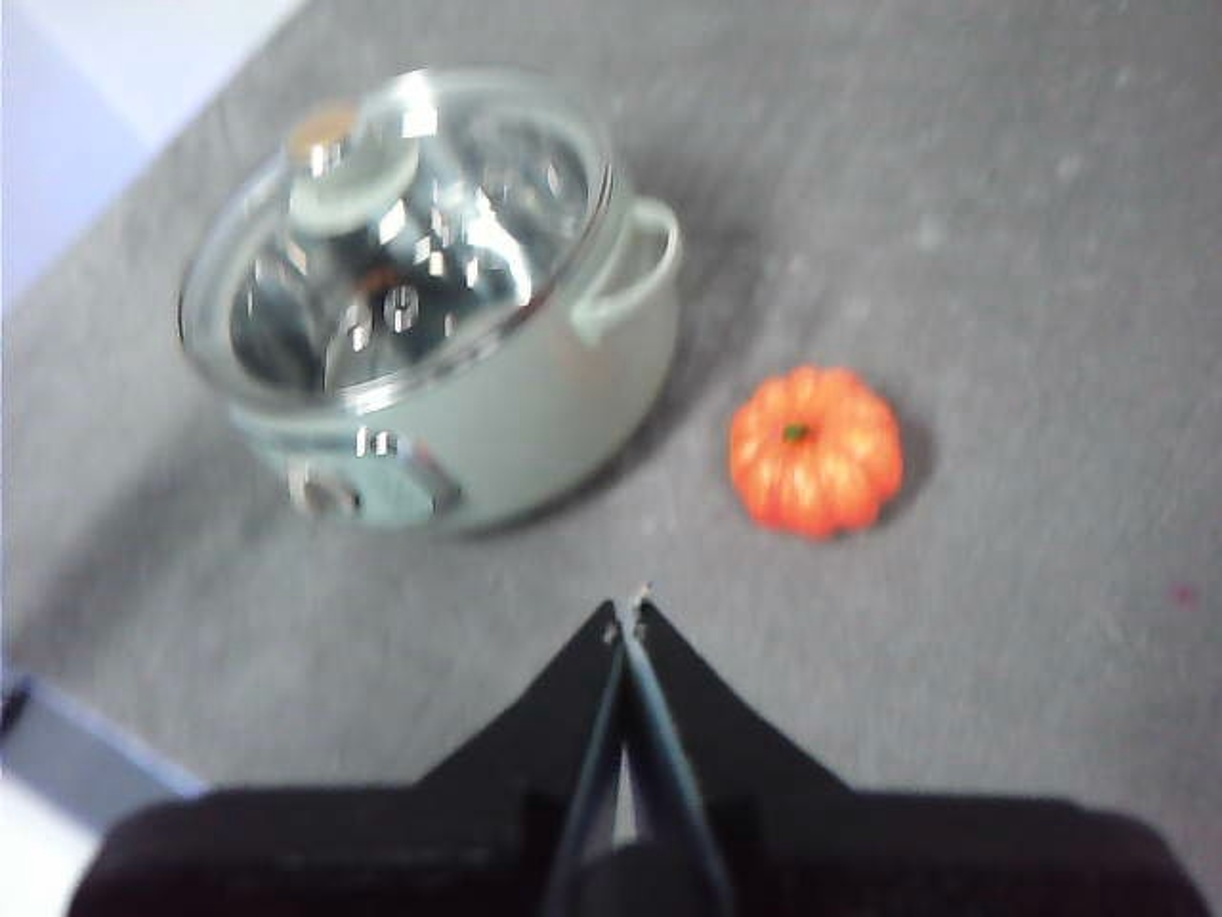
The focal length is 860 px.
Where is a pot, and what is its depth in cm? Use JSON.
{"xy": [430, 310], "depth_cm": 54.3}
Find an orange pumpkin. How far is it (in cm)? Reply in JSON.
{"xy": [816, 459], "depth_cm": 38.4}
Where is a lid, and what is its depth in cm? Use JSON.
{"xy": [350, 276], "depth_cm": 52.7}
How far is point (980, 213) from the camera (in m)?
0.495
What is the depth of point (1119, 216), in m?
0.463
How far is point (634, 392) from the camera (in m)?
0.443
